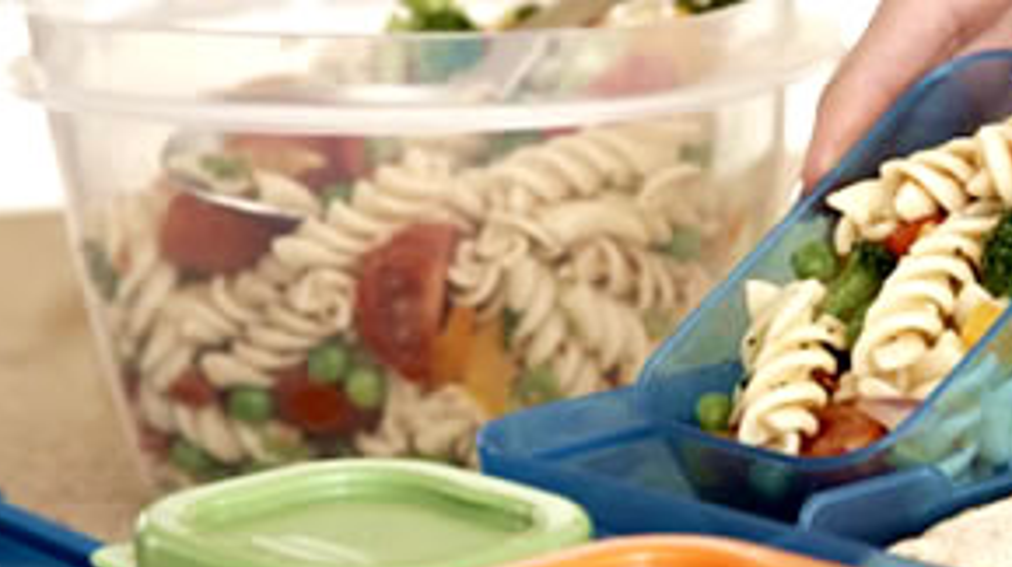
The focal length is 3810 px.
Distance (the green plastic lid near (337, 544), the food inside small container near (947, 292)) = 13.4 cm
